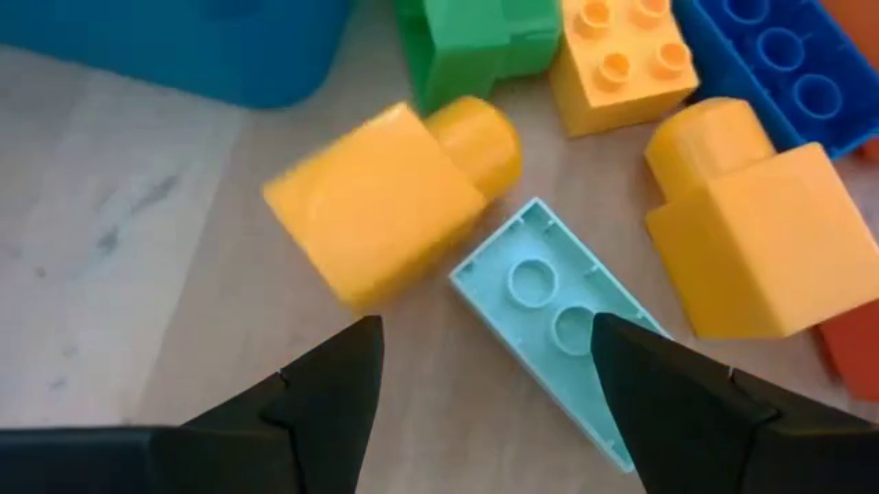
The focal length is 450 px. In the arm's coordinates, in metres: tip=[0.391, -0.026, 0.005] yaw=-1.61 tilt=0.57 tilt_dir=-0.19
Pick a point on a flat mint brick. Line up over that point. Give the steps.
Flat mint brick: pixel (551, 323)
Where the gripper would land: (476, 331)
Gap right in the picture ≈ 0.018 m
Gap up in the picture ≈ 0.002 m
Picture right, in the arm's axes = (cos(yaw), sin(yaw)) = (cos(-1.61), sin(-1.61)) = (-0.039, -0.999)
Picture up, in the arm's axes = (-sin(yaw), cos(yaw)) = (0.999, -0.039)
Move = gap right × picture right + gap up × picture up = 0.018 × (-0.039, -0.999) + 0.002 × (0.999, -0.039) = (0.001, -0.018) m
Target = tip + move = (0.391, -0.026) + (0.001, -0.018) = (0.392, -0.044) m
Length of the move = √(0.001² + (-0.018)²) = 0.018 m
Lined up to begin with (within 0.02 m)? 0.018 < 0.02, so yes
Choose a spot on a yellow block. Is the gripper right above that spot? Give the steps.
Yellow block: pixel (392, 199)
Where the gripper would land: (476, 331)
Gap right in the picture ≈ -0.022 m
Gap up in the picture ≈ 0.028 m
Picture right, in the arm's axes = (cos(yaw), sin(yaw)) = (cos(-1.61), sin(-1.61)) = (-0.039, -0.999)
Picture up, in the arm's axes = (-sin(yaw), cos(yaw)) = (0.999, -0.039)
Move = gap right × picture right + gap up × picture up = -0.022 × (-0.039, -0.999) + 0.028 × (0.999, -0.039) = (0.029, 0.021) m
Target = tip + move = (0.391, -0.026) + (0.029, 0.021) = (0.420, -0.005) m
Length of the move = √(0.029² + 0.021²) = 0.036 m
Lined up (within 0.02 m)? 0.036 ≥ 0.02, so no
